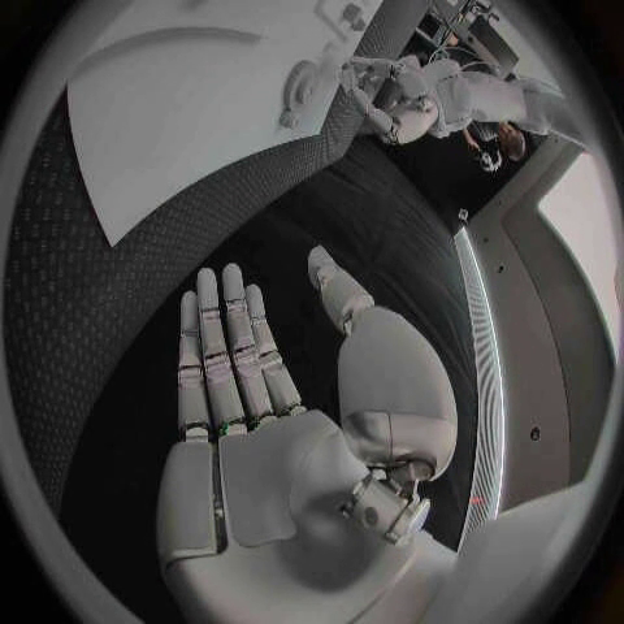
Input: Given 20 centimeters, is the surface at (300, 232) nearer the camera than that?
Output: no
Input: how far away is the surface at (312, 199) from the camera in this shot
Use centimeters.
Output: I'd estimate 40.5 centimeters.
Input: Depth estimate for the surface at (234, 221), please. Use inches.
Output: Approximately 9.9 inches.
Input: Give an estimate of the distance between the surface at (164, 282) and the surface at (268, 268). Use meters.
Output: Roughly 0.169 meters.
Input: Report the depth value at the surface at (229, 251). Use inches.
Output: Close to 10.6 inches.
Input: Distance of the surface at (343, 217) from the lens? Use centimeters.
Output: The camera is 43.5 centimeters from the surface at (343, 217).
